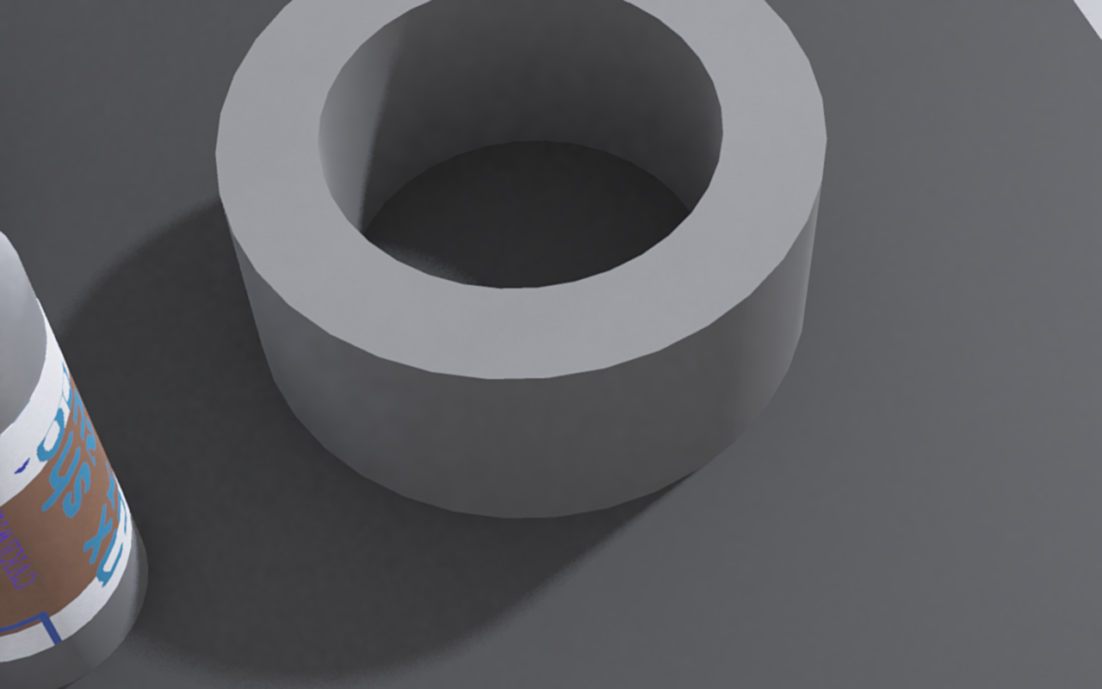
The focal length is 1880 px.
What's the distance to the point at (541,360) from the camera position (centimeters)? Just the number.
32.2

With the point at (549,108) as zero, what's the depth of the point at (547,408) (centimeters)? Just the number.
-7.6

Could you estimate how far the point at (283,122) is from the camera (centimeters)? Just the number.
35.5

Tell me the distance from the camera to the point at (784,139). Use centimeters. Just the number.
34.8

